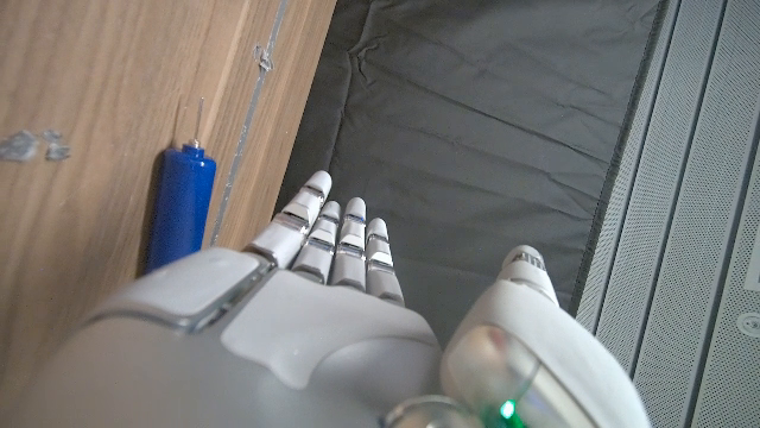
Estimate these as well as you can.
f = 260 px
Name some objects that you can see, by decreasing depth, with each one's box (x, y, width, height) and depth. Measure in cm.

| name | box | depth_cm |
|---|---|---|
| gray perforated metal panel | [596, 1, 127, 369] | 120.1 |
| black fabric sheet | [278, 0, 380, 342] | 66.7 |
| blue cylindrical tool | [146, 131, 70, 142] | 19.7 |

